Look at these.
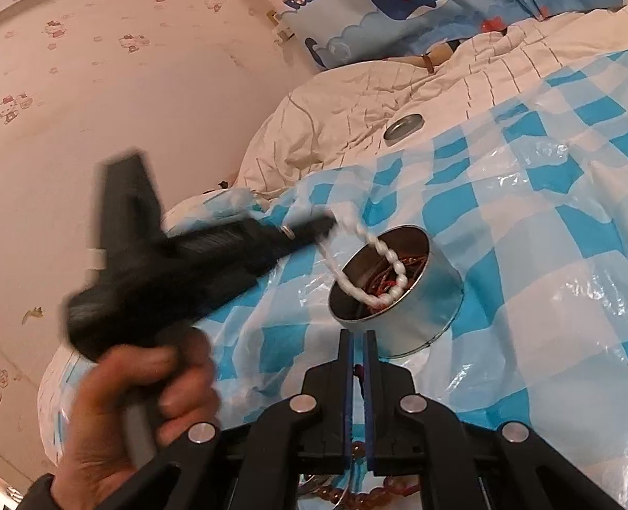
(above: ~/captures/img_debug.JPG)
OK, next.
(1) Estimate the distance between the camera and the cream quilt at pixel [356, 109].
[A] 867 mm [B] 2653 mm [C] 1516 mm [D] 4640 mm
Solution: A
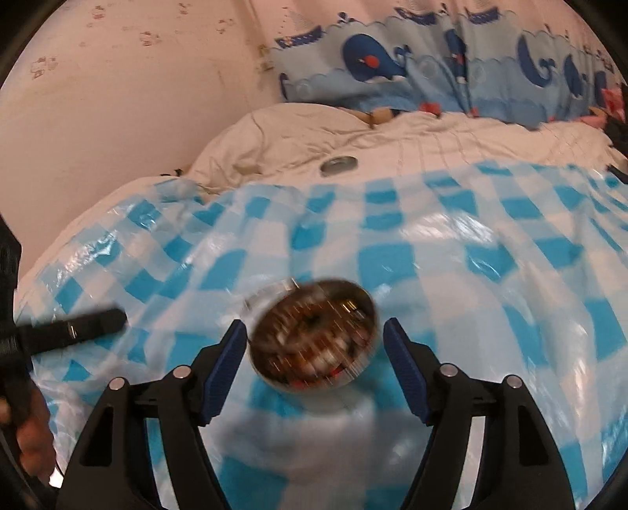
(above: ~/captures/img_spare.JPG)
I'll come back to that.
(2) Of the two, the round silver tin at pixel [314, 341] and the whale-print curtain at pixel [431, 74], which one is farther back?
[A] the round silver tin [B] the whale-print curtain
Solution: B
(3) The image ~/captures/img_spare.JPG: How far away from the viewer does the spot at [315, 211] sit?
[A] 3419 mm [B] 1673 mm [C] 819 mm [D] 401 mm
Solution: D
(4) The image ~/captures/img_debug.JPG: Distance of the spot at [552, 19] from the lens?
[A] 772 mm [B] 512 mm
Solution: B
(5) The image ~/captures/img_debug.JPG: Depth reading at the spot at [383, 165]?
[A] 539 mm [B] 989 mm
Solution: A
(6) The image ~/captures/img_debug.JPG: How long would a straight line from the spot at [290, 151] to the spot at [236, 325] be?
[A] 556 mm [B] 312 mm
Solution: A
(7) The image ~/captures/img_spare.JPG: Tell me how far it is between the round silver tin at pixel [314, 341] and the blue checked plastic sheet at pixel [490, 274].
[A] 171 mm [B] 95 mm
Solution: A
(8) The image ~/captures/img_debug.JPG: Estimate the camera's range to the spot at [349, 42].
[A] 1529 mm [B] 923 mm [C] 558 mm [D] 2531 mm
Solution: B
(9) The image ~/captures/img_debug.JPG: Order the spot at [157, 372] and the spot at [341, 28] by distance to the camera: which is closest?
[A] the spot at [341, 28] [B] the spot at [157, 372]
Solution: B
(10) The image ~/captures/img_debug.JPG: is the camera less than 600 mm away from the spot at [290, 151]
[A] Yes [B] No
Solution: B
